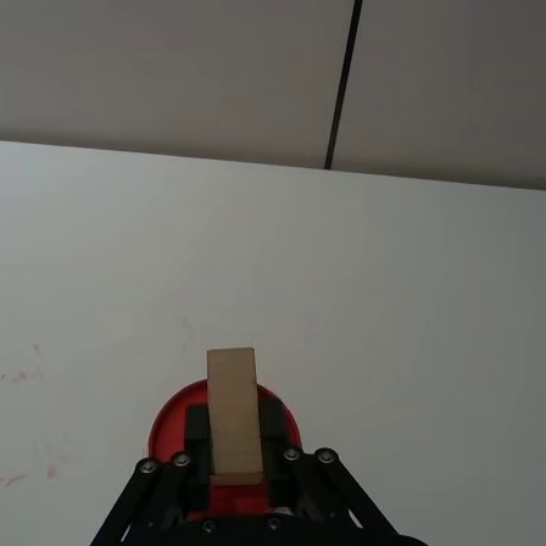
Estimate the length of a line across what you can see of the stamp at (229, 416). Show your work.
Real size ≈ 1.7 cm
Opposite edges: (209, 418), (258, 415)
Apparent size = √((258 - 209)² + (418 - 415)²) = 49 px
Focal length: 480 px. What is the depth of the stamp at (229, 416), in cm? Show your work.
Depth = focal length · real size / apparent size = 480 · 1.7 / 49 = 16.7 cm
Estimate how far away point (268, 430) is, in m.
0.16
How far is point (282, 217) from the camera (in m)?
0.30
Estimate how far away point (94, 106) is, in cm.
35.0
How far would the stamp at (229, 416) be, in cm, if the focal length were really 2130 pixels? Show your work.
Depth = focal length · real size / apparent size = 2130 · 1.7 / 49 = 73.9 cm
